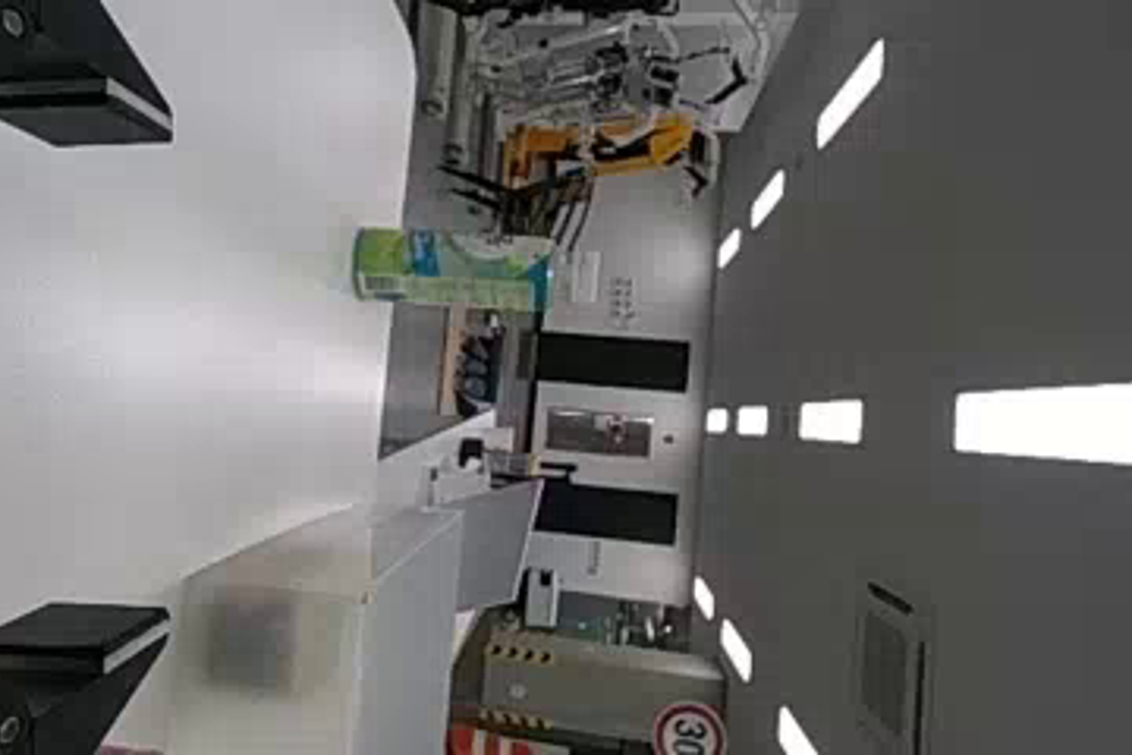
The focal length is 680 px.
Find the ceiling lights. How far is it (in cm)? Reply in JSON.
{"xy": [1054, 423], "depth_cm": 250.7}
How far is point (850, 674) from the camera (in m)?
4.09
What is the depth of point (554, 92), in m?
3.92
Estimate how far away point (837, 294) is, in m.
5.11
